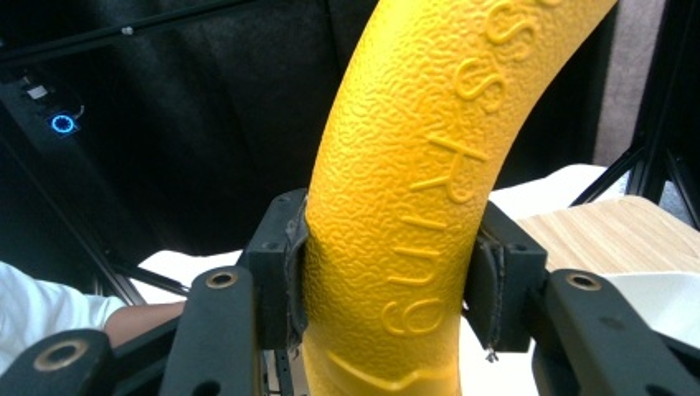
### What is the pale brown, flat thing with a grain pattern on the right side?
It looks like a wooden board or tabletop.

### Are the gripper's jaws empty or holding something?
The jaws are holding something between them.

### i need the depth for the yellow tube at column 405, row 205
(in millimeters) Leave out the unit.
70

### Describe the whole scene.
A black gripper holds a thick, curved yellow object with a bumpy surface and raised lettering. Behind it are dark curtains and black frame poles, with a small glowing blue ring at the upper left. A person's arm in a white sleeve shows on the left, and a wood-grained surface and a white item are on the right.

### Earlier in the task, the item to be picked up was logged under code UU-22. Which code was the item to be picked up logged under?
It was logged under code UU-22.

